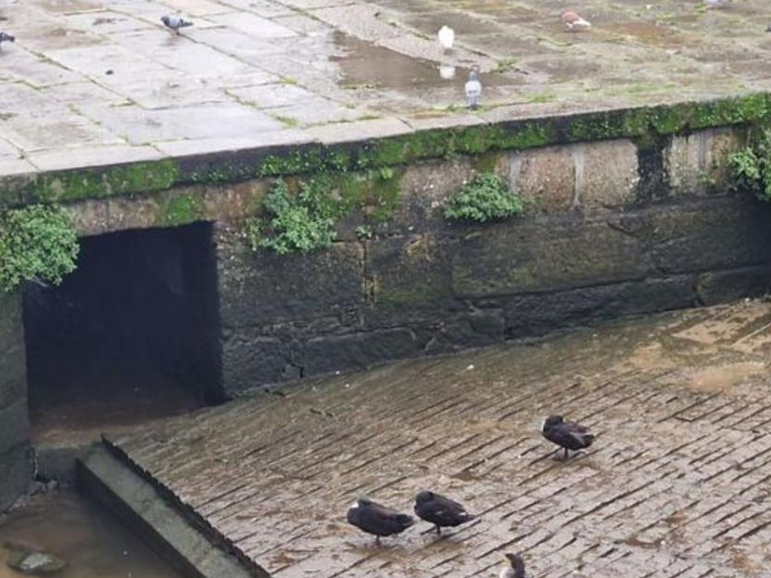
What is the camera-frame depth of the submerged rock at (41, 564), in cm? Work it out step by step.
Edges: (10, 564), (65, 564)
Actual span across the view ~ 28.7 cm
Span in the image = 65 - 10 = 55 px
Focal length ~ 1970 px
Depth = focal length * actual span / span in the image = 1970 * 28.7 / 55 = 1028.0 cm
